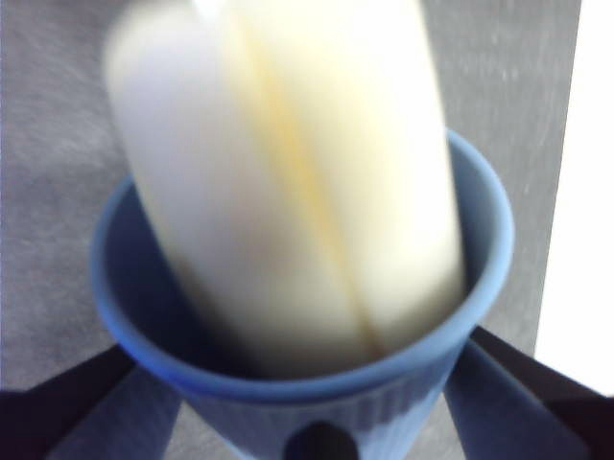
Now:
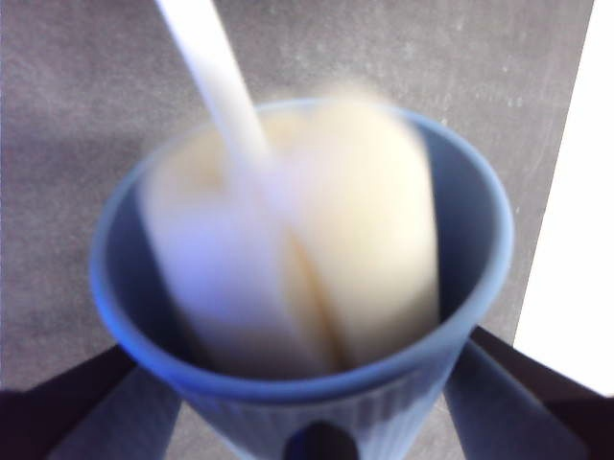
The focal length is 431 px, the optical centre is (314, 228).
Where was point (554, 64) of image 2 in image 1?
[550, 33]
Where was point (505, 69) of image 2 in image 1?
[494, 40]
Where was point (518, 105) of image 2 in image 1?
[514, 78]
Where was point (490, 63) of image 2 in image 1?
[477, 34]
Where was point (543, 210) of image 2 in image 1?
[555, 188]
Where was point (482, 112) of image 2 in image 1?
[473, 86]
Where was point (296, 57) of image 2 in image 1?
hidden
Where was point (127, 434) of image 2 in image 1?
on the gripper
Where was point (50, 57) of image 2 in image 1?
out of view
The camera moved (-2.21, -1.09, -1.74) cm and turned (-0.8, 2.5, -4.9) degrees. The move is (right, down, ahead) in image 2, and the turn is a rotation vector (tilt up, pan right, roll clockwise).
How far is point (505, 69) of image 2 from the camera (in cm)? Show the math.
Same point in image 1: (494, 40)
Lens distortion: small
Without the rotation = (494, 40) rotated by (0.8, -2.5, 4.9) degrees = (489, 51)
Shift in y = 51 - 69 = -18 px
Pixels from centre = 51 - 228 = -177 px
Depth = (focal length × move down - pixels from centre × move ahead) / shift = (431 × (-1.09) - (-177) × (-1.74)) / (-18) = (-469.79 - 307.98) / (-18) = -777.77 / (-18) = 43.2 cm
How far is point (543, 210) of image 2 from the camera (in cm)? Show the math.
Same point in image 1: (555, 188)
Lens distortion: small
Without the rotation = (555, 188) rotated by (0.8, -2.5, 4.9) degrees = (534, 202)
Shift in x = 534 - 543 = -9 px, too small to triangulate
Estimated depth ≈ 67.1 cm
